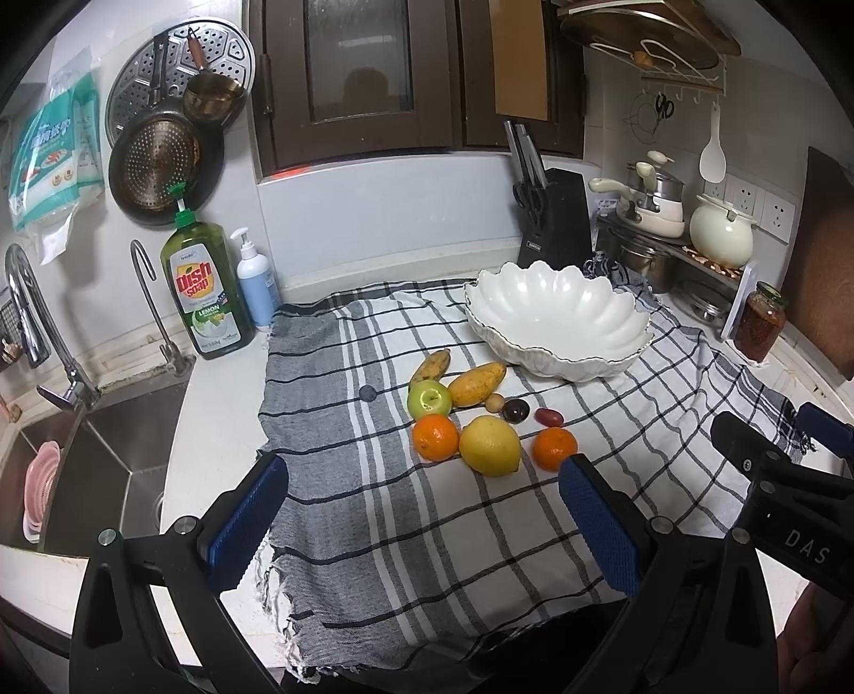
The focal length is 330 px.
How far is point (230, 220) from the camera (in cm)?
46.5
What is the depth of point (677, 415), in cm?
34.0
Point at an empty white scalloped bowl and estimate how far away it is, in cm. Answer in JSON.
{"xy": [561, 315], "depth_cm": 52.4}
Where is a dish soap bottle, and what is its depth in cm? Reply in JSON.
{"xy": [206, 283], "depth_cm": 41.3}
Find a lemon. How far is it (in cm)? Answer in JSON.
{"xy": [490, 446], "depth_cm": 28.5}
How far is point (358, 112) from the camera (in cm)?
46.9
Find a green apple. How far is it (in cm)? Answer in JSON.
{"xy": [428, 399], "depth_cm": 34.4}
